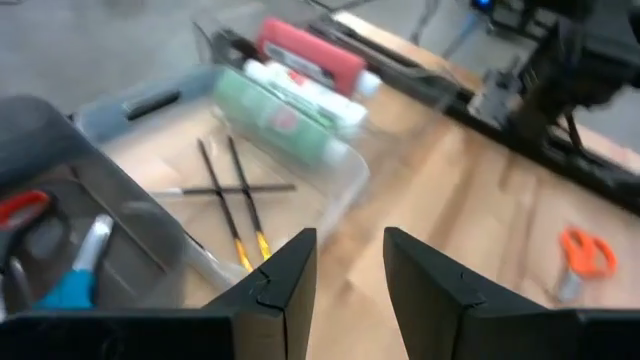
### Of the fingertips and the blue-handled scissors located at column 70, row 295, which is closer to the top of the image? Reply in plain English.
The fingertips are closer to the top edge than the blue-handled scissors located at column 70, row 295.

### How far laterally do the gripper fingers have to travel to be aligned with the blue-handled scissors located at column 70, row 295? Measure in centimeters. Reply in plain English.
The lateral move that lines the hand up with the blue-handled scissors located at column 70, row 295 is 17.7 cm to the left.

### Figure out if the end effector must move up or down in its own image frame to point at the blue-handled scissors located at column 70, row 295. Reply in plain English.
In this camera frame, the fingers aim at the blue-handled scissors located at column 70, row 295 once they move down.

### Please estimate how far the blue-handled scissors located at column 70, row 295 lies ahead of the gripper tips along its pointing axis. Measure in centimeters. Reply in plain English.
Ignoring sideways offset, the blue-handled scissors located at column 70, row 295 are ahead of the fingertips along the approach axis by 7.6 cm.

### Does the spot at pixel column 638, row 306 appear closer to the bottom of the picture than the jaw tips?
Yes.

